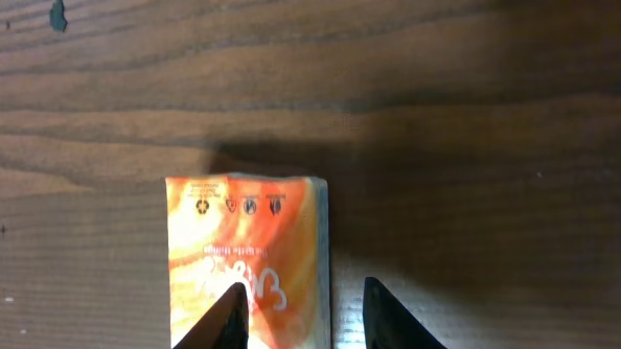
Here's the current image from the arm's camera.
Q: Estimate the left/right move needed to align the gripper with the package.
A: 0.6 inches left
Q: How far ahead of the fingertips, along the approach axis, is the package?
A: 0.6 inches
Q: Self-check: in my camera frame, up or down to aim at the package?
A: Up
